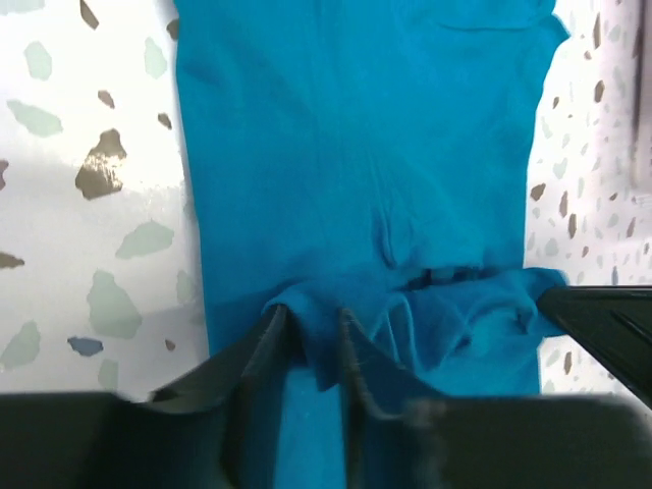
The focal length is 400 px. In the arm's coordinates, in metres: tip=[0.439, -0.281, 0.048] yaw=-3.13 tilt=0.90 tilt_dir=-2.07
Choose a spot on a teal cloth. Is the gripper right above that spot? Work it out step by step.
Teal cloth: pixel (359, 131)
Where the gripper would land: (298, 307)
Offset right in the image ≈ 0.041 m
Offset up in the image ≈ 0.076 m
Image right, in the arm's axes = (cos(yaw), sin(yaw)) = (cos(-3.13), sin(-3.13)) = (-1.000, -0.012)
Image up, in the arm's axes = (-sin(yaw), cos(yaw)) = (0.012, -1.000)
Move = offset right × image right + offset up × image up = 0.041 × (-1.000, -0.012) + 0.076 × (0.012, -1.000) = (-0.040, -0.076) m
New position = tip + move = (0.439, -0.281) + (-0.040, -0.076) = (0.399, -0.357) m
Length of the move = √((-0.040)² + (-0.076)²) = 0.086 m
Lined up (within 0.02 m)? 0.086 ≥ 0.02, so no
